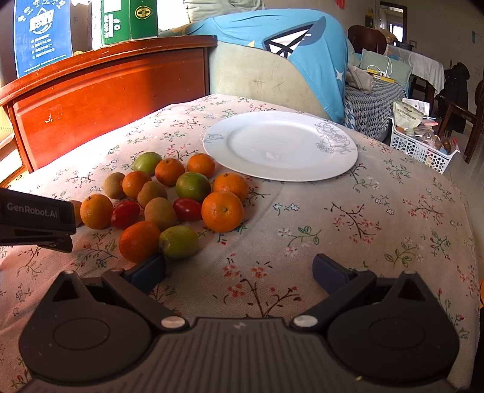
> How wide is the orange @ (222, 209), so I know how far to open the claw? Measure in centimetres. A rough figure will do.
Approx. 3 cm.
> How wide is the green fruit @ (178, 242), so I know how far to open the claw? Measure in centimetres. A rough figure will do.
Approx. 3 cm.
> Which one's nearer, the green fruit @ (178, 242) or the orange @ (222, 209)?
The green fruit.
